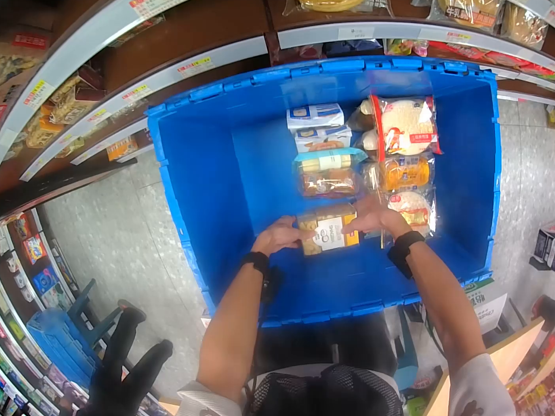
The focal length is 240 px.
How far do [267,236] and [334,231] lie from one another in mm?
170

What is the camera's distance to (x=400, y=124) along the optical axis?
17.38 inches

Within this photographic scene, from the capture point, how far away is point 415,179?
495 mm

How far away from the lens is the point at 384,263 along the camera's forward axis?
1.615 feet

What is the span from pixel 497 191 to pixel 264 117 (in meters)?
0.60

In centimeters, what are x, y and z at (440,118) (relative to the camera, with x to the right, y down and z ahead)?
(36.1, -21.0, 42.7)

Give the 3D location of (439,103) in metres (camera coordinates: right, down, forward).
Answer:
(0.354, -0.242, 0.417)

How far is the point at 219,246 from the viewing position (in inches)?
19.82

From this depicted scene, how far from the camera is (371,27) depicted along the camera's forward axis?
0.30 meters

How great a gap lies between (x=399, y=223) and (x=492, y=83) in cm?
32.0

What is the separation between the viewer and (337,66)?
27.3cm

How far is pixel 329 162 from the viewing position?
1.711 feet

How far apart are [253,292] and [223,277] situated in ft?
0.48

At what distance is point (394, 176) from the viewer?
19.69 inches

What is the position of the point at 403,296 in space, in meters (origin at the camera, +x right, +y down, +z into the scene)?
(0.229, 0.163, 0.378)

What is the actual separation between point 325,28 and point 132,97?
370mm

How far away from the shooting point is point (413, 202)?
507mm
